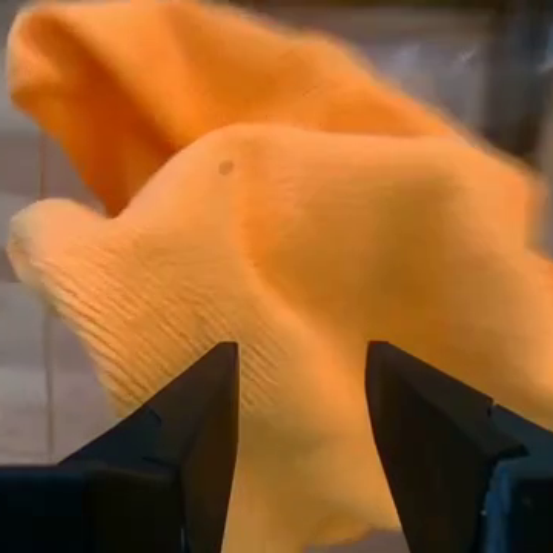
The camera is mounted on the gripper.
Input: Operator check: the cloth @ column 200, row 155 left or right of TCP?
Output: Left
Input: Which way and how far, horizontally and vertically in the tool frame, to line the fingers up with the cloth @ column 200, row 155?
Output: Left: 2.6 centimeters, up: 4.0 centimeters
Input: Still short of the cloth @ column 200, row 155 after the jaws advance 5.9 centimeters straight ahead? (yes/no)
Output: No
